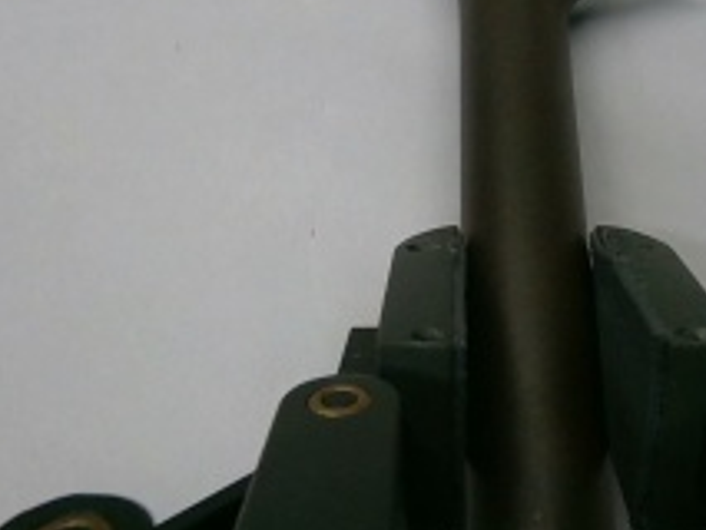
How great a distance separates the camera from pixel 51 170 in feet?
0.527

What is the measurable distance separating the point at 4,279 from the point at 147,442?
0.049 metres

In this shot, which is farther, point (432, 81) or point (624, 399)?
point (432, 81)

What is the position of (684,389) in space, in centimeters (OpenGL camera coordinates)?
(3.2, -1.2, -6.4)

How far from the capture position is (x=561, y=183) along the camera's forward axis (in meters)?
0.095

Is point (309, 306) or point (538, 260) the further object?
point (309, 306)

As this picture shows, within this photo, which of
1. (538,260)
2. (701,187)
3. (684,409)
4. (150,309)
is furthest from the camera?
(150,309)

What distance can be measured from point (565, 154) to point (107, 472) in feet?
0.297

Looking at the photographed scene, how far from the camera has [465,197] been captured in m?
0.103

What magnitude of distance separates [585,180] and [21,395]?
10.7 cm

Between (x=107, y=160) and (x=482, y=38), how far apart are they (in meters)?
0.083

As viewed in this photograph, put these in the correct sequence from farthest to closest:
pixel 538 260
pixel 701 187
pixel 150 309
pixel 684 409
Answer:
pixel 150 309 → pixel 701 187 → pixel 538 260 → pixel 684 409

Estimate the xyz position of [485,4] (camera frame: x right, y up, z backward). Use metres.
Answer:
(0.022, 0.042, -0.118)

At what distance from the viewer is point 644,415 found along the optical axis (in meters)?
0.068

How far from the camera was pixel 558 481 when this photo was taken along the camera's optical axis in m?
0.073

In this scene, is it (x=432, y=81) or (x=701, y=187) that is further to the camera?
(x=432, y=81)

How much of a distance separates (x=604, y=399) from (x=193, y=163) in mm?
98

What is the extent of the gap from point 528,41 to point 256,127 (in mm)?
61

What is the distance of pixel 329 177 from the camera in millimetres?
138

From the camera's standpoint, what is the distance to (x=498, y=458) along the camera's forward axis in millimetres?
76

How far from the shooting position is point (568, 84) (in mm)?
107

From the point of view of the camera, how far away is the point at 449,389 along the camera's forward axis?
0.070 meters

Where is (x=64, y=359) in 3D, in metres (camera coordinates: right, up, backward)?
(-0.051, -0.017, -0.139)
